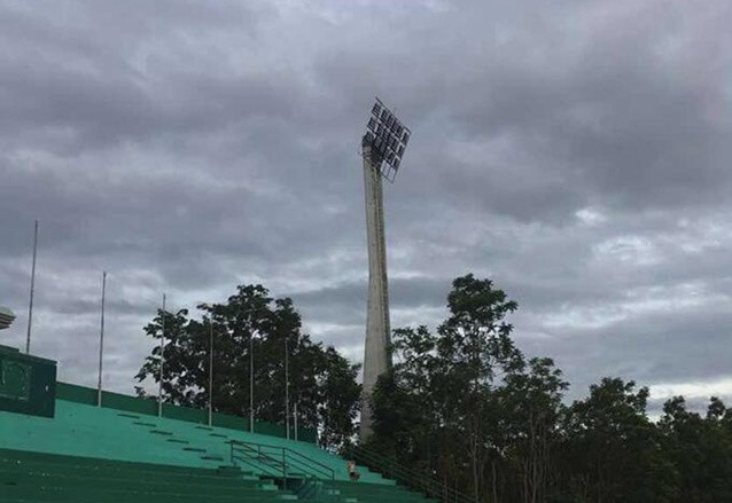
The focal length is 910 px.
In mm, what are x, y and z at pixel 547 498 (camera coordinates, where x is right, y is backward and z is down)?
(7617, -37906, 10380)

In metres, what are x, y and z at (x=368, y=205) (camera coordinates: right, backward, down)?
(0.14, -45.34, -2.30)

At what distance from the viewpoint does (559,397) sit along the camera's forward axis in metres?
38.3

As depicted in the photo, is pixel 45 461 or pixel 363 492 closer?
pixel 45 461

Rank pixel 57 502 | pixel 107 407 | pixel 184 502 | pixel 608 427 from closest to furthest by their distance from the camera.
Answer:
pixel 57 502 → pixel 184 502 → pixel 107 407 → pixel 608 427

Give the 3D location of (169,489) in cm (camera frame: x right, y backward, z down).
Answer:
(-436, -2005, 529)

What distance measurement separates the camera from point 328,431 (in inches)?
1756

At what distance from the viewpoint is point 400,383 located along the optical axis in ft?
128

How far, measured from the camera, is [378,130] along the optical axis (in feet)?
155

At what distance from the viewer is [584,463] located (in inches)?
1586

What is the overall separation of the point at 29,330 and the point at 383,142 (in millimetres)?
25668

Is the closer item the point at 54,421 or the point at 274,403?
the point at 54,421

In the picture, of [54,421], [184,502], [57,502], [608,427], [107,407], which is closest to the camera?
[57,502]

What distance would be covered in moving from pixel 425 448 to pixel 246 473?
13179 mm

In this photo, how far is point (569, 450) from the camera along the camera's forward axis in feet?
130

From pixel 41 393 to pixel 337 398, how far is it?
24.9m

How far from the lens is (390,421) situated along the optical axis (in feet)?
126

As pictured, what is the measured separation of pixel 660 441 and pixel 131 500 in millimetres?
31045

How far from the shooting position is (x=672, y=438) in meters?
45.1

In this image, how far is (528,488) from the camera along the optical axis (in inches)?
1517

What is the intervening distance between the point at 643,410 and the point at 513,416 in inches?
288

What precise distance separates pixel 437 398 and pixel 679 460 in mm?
15063

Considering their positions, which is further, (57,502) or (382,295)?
(382,295)
